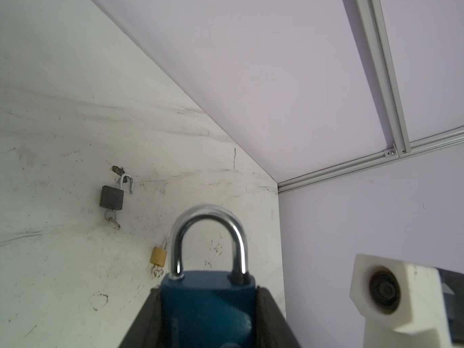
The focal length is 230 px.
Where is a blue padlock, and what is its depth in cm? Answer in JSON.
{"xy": [208, 300], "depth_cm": 8.5}
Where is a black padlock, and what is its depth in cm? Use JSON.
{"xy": [111, 200], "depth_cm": 33.7}
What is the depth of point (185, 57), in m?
0.525
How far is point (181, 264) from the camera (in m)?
0.092
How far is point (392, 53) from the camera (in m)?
0.465
